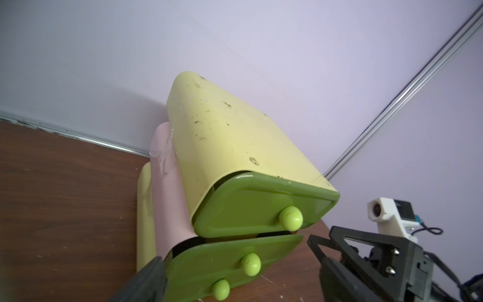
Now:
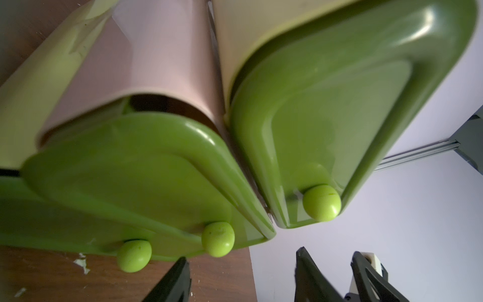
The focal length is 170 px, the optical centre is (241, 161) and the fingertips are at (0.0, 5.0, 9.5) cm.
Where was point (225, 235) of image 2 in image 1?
[250, 262]
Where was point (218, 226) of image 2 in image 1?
[245, 259]
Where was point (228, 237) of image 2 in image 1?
[253, 262]
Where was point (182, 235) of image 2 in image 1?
[234, 270]
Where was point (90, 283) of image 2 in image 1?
out of view
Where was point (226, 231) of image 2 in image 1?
[250, 259]
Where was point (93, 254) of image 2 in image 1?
[204, 297]
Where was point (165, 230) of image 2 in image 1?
[223, 273]
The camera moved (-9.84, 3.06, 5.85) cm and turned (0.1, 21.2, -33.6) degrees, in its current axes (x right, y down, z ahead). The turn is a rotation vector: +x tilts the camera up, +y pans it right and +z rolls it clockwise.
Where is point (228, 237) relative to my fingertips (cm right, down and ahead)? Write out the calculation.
Match in image 1: (253, 262)
Lens distortion: small, but non-square pixels can throw off triangulation
Estimated depth ~ 11.6 cm
Right of the camera ~ -0.9 cm
Down from the camera ~ 4.8 cm
From the fingertips = (right, down, depth) - fingertips = (-0.9, 4.8, 11.6) - (0.0, 5.0, 9.5) = (-0.9, -0.2, 2.1) cm
Would the fingertips close on that exact spot? no
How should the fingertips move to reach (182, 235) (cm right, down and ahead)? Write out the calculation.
Match in image 1: (234, 270)
Lens distortion: small, but non-square pixels can throw off triangulation
Estimated depth ~ 12.8 cm
Right of the camera ~ -4.4 cm
Down from the camera ~ 5.2 cm
From the fingertips = (right, down, depth) - fingertips = (-4.4, 5.2, 12.8) - (0.0, 5.0, 9.5) = (-4.4, 0.2, 3.3) cm
Would the fingertips close on that exact spot? no
